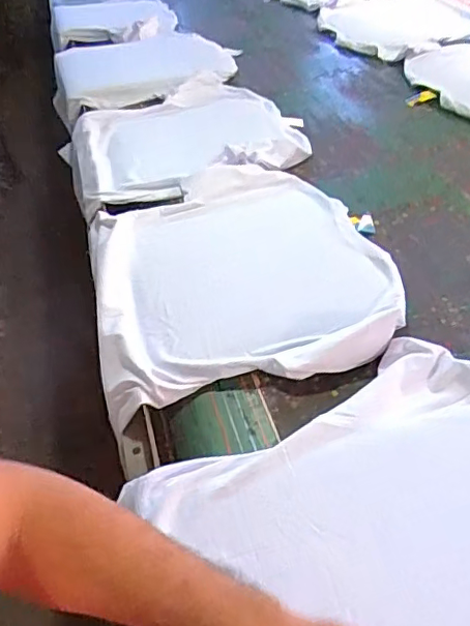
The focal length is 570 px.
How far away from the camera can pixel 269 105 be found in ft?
4.51

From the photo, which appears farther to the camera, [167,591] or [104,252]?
[104,252]

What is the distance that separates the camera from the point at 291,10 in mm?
2036

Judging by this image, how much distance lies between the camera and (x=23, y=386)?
204.2 centimetres

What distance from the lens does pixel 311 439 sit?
0.67 metres

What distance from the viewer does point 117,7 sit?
2.29 metres

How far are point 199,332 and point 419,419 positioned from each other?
0.33m

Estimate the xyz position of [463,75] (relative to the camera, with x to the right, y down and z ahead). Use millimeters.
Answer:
(558, -582, 1384)

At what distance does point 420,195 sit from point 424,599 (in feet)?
2.39

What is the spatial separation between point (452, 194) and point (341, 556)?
0.73 metres

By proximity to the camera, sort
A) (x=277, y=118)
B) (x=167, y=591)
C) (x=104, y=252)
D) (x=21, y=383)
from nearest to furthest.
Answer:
(x=167, y=591), (x=104, y=252), (x=277, y=118), (x=21, y=383)

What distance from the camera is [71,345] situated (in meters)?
2.15

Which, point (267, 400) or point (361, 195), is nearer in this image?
point (267, 400)

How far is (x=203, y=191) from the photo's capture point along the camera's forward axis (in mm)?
1114

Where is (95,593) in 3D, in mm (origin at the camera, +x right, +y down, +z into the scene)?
(-104, 208, 436)

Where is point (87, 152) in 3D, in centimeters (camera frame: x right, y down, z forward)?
(-35.2, -38.3, 135.5)

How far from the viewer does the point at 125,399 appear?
0.75 meters

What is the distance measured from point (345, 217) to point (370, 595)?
25.24 inches

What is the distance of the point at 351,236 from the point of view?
3.220ft

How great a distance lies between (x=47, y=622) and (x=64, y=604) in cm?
115.9

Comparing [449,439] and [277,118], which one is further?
[277,118]

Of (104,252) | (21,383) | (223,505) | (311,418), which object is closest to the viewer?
(223,505)

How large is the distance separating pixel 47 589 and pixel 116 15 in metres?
2.37
